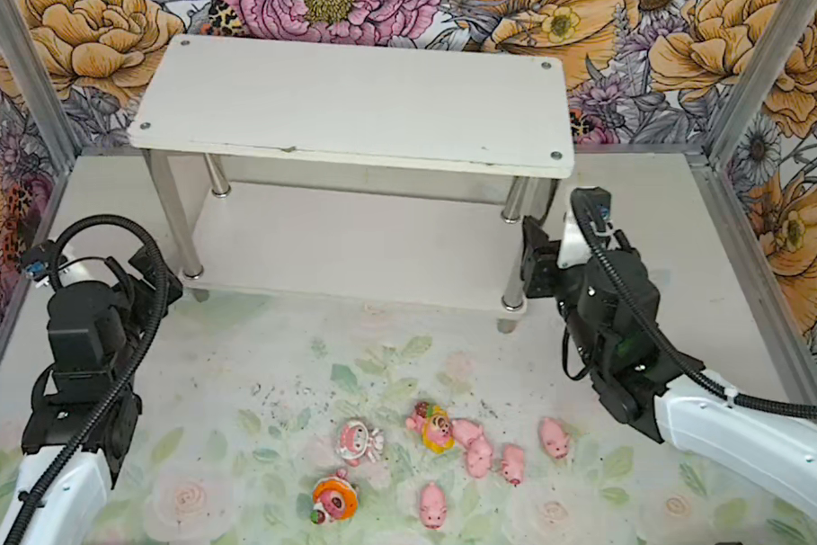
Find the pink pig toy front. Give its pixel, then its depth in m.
(433, 505), 0.823 m
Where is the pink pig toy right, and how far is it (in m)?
(553, 436), 0.883 m
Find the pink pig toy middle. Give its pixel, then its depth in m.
(514, 458), 0.877 m
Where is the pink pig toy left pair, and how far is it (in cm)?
(478, 454), 85.3 cm
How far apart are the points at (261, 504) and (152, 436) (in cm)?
17.6
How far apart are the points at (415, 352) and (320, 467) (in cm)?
21.3
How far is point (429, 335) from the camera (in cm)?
99.2
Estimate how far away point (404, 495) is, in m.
0.850
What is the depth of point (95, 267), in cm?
106.0
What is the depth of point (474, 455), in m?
0.853
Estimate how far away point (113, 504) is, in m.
0.846
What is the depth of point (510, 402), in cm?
93.2
